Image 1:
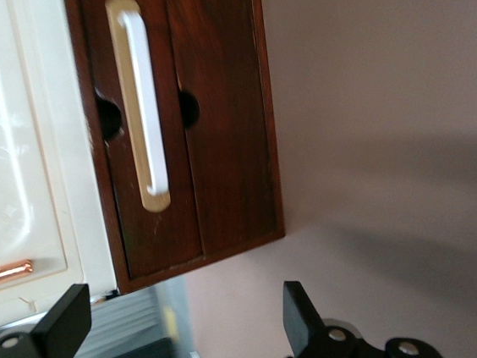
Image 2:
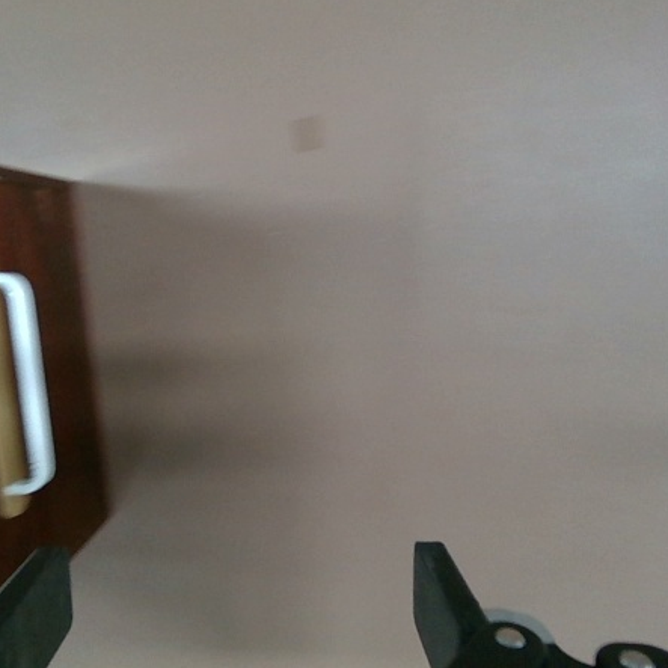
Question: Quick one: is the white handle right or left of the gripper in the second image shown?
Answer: Left.

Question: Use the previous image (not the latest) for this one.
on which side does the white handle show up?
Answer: Left.

